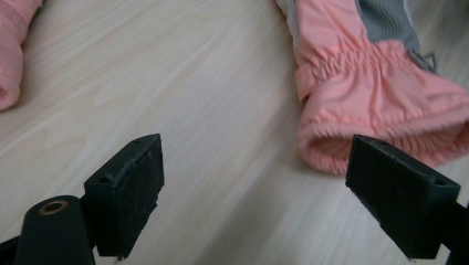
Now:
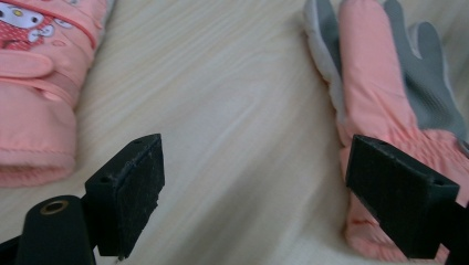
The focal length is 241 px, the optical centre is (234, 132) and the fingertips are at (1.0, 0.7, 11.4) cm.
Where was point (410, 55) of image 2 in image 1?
out of view
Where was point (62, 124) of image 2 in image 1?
[4, 49]
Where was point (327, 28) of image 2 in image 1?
out of view
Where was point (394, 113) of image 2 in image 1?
[343, 25]
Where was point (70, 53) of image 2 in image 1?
out of view
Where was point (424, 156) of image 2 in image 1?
[373, 63]
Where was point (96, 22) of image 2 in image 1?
out of view
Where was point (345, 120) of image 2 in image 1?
[298, 40]
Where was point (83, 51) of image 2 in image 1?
out of view
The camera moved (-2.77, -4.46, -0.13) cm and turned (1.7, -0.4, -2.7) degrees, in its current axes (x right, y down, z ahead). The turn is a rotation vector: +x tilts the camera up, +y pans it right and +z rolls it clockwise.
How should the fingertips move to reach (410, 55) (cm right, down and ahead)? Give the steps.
Same point in image 1: out of view, so can't triangulate
Estimated depth ≈ 17.7 cm
Right of the camera ≈ 13.1 cm
Down from the camera ≈ -5.7 cm
Offset = (right, down, depth) − fingertips = (13.1, -5.7, 17.7) − (1.0, 0.7, 11.4) = (12.1, -6.4, 6.3) cm
If I closed now, would that point be between the fingertips? no
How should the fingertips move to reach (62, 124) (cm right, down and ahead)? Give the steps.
Same point in image 1: (4, 49)
Lens distortion: small
With the camera's turn undone = (4, 49) rotated by (-1.7, 0.4, 2.7) degrees = (13, 47)
Disparity in y = 47 − 124 = -77 px
Pixels from centre = 47 − 132 = -85 px
Depth = (focal length × move down − pixels from centre × move ahead) ÷ disparity = (241 × (-4.46) − (-85) × (-0.13)) ÷ (-77) = (-1074.86 − 11.05) ÷ (-77) = -1085.91 ÷ (-77) = 14.1 cm
Right of the camera = (x − centre x) × depth ÷ focal length = (62 − 234) × 14.1 ÷ 241 = -10.1 cm
Down from the camera = (y − centre y) × depth ÷ focal length = (124 − 132) × 14.1 ÷ 241 = -0.5 cm
Offset = (right, down, depth) − fingertips = (-10.1, -0.5, 14.1) − (1.0, 0.7, 11.4) = (-11.1, -1.2, 2.7) cm
If I closed now, would that point be between the fingertips? no
